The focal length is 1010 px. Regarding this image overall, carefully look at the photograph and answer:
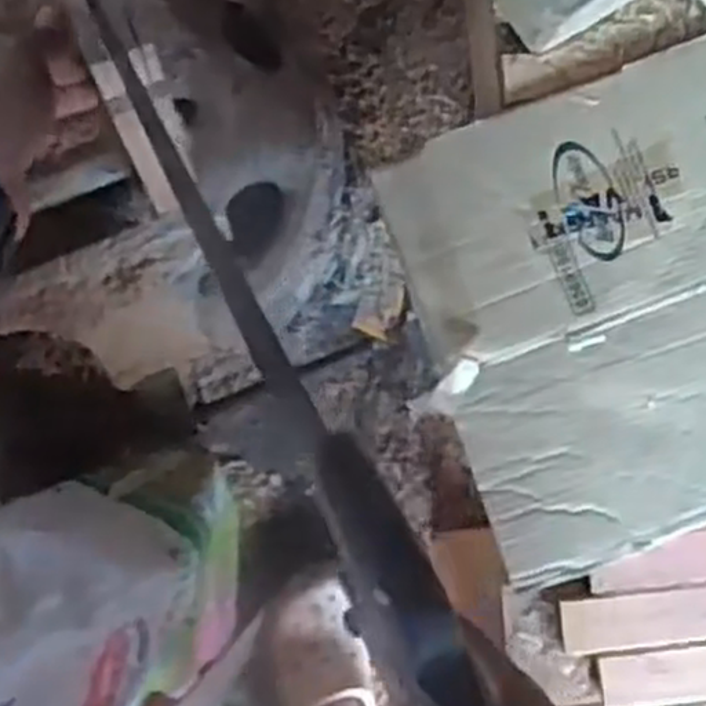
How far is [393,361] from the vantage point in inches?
50.28

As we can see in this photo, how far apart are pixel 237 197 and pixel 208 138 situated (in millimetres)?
71

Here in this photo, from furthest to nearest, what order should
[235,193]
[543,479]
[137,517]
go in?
[235,193] → [137,517] → [543,479]

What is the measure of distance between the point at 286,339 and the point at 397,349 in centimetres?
14.1

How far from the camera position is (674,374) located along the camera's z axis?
83.6 centimetres

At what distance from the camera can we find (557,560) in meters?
0.826

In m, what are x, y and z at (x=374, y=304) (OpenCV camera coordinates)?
(0.027, -0.062, 1.275)

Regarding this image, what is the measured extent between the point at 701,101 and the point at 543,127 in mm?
142

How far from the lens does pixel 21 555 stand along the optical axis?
0.796 metres

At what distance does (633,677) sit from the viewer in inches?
32.62

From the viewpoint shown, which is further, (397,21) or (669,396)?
(397,21)

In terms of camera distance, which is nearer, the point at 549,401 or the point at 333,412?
the point at 549,401

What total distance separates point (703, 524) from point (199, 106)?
2.167ft

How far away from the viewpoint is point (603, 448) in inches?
32.80

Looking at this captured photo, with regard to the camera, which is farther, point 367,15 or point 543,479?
point 367,15

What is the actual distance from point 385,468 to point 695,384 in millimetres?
524

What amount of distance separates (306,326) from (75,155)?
0.489 m

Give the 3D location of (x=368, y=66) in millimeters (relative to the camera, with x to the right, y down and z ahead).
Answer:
(21, -374, 1307)

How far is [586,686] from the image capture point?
0.834m

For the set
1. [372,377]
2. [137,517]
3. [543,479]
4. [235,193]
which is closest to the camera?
[543,479]

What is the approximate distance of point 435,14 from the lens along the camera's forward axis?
1301 mm

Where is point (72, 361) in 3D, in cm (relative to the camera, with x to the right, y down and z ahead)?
(-29.4, 0.8, 108.9)

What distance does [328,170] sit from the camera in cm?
127.1
